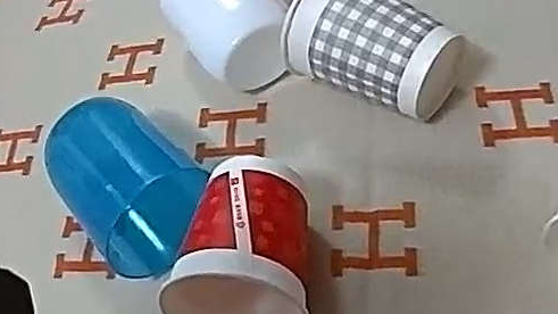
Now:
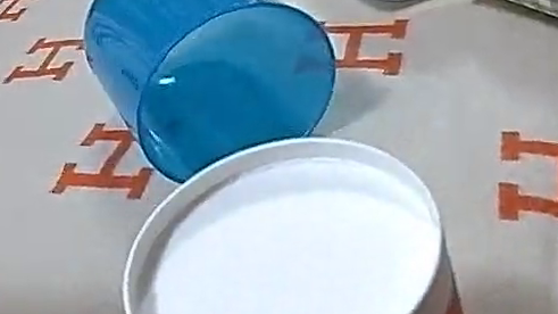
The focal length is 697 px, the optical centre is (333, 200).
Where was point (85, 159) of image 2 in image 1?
[69, 250]
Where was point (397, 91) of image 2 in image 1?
hidden
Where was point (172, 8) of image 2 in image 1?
[109, 170]
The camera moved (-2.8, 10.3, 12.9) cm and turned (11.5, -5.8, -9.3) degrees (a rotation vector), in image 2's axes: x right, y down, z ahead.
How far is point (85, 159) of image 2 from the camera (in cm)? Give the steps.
Match in image 1: (69, 250)
Lens distortion: too large to triangulate
Depth ≈ 26.9 cm
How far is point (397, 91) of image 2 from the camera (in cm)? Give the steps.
Match in image 1: hidden, so can't triangulate
Depth ≈ 26.1 cm
